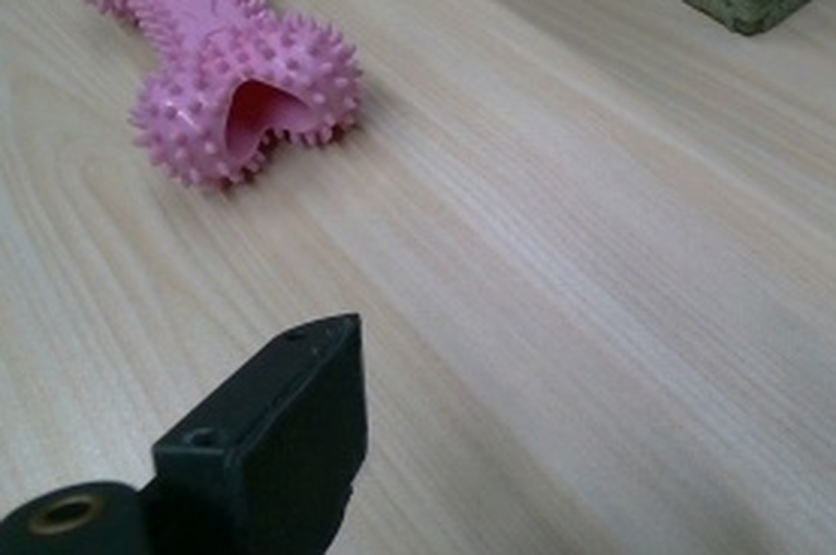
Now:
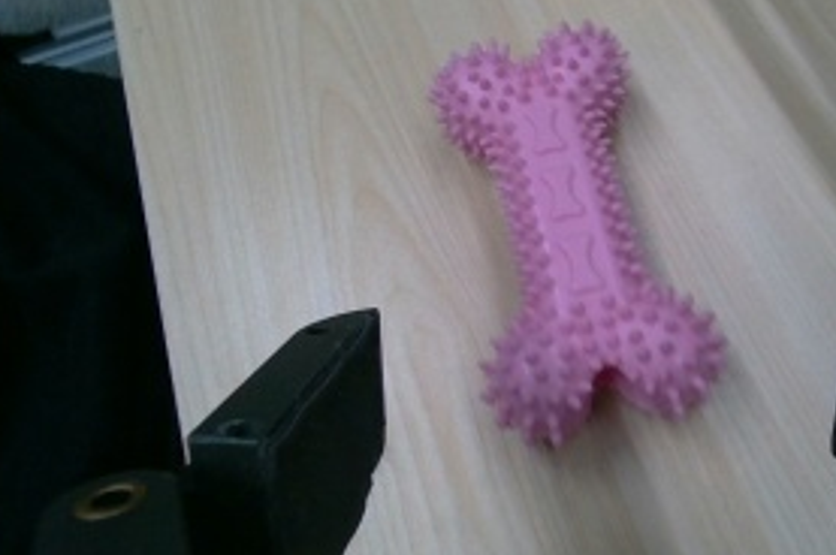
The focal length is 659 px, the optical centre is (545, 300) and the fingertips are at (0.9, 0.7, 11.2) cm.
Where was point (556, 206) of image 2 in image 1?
out of view
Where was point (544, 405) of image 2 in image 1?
[194, 138]
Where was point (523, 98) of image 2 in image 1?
out of view
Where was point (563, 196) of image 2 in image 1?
out of view
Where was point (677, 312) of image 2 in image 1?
[303, 28]
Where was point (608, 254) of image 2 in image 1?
[231, 5]
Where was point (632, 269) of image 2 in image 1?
[250, 6]
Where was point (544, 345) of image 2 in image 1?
[179, 77]
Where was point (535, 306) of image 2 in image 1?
[172, 59]
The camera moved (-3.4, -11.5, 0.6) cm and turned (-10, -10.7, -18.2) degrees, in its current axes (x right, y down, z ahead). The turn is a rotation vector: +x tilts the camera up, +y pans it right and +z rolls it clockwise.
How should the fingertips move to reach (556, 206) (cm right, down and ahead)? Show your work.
Match in image 1: out of view, so can't triangulate
Depth by eye ~ 16.7 cm
Right of the camera = (x - centre x) * depth / focal length = (556 - 545) * 16.7 / 659 = 0.3 cm
Down from the camera = (y - centre y) * depth / focal length = (206 - 300) * 16.7 / 659 = -2.4 cm
From the fingertips = (right, down, depth) - fingertips = (0.3, -2.4, 16.7) - (0.9, 0.7, 11.2) = (-0.6, -3.1, 5.5) cm
Between the fingers? no
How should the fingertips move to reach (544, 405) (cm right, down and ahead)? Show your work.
Match in image 1: (194, 138)
Lens distortion: small
With the camera's turn undone = (194, 138) rotated by (10, 10.7, 18.2) degrees = (403, -58)
Disparity in y = -58 - 405 = -463 px
Pixels from centre = -58 - 300 = -358 px
Depth = (focal length * move down - pixels from centre * move ahead) / disparity = (659 * (-11.5) - (-358) * 0.6) / (-463) = (-7578.5 - (-214.8)) / (-463) = -7363.7 / (-463) = 15.9 cm
Right of the camera = (x - centre x) * depth / focal length = (544 - 545) * 15.9 / 659 = 0.0 cm
Down from the camera = (y - centre y) * depth / focal length = (405 - 300) * 15.9 / 659 = 2.5 cm
From the fingertips = (right, down, depth) - fingertips = (0.0, 2.5, 15.9) - (0.9, 0.7, 11.2) = (-0.9, 1.8, 4.7) cm
Between the fingers? no
